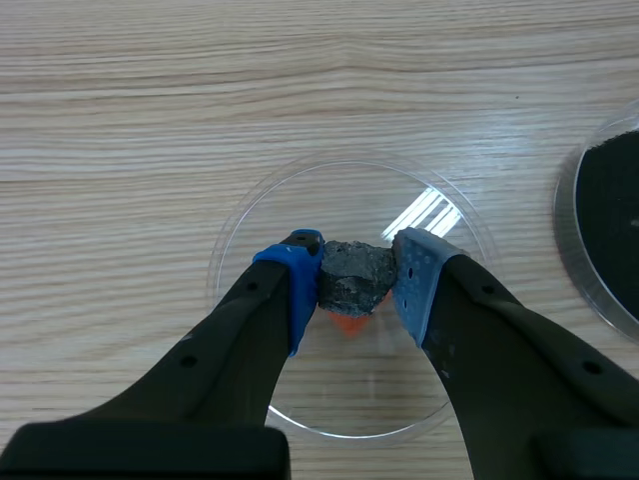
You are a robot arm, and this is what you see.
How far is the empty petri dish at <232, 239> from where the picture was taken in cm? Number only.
13.8
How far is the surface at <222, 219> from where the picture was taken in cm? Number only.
14.0
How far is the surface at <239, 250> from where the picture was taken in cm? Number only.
13.7
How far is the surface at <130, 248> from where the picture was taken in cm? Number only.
13.8
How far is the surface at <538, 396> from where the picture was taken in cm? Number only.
7.6
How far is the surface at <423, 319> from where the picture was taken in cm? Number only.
12.3
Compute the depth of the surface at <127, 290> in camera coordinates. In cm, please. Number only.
13.5
